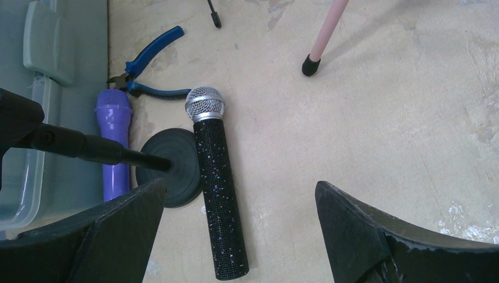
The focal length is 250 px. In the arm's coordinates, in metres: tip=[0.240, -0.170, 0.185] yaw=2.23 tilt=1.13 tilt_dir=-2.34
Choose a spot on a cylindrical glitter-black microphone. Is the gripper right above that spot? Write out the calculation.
Cylindrical glitter-black microphone: at (214, 164)
Where the gripper would land: (285, 199)
Offset right in the image ≈ -0.077 m
Offset up in the image ≈ 0.038 m
Image right, in the arm's axes = (cos(yaw), sin(yaw)) = (cos(2.23), sin(2.23)) = (-0.612, 0.790)
Image up, in the arm's axes = (-sin(yaw), cos(yaw)) = (-0.790, -0.612)
Move = offset right × image right + offset up × image up = -0.077 × (-0.612, 0.790) + 0.038 × (-0.790, -0.612) = (0.017, -0.084) m
Goal = tip + move = (0.240, -0.170) + (0.017, -0.084) = (0.257, -0.254) m
Distance to move = √(0.017² + (-0.084)²) = 0.086 m
Lined up (within 0.02 m)? 0.086 ≥ 0.02, so no
